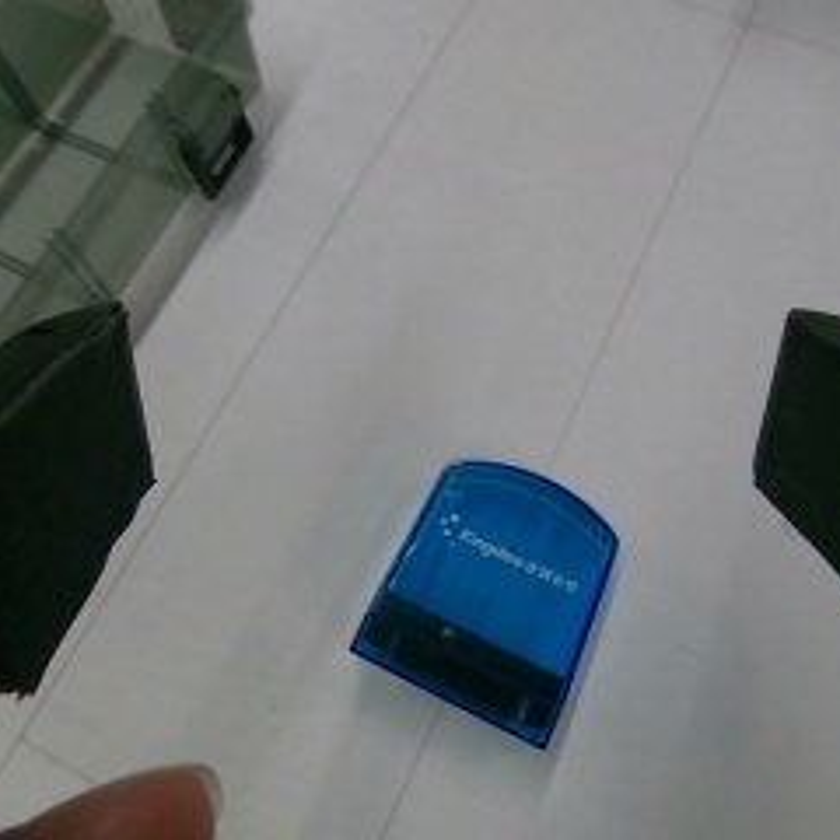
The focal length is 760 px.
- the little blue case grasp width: 5 centimeters
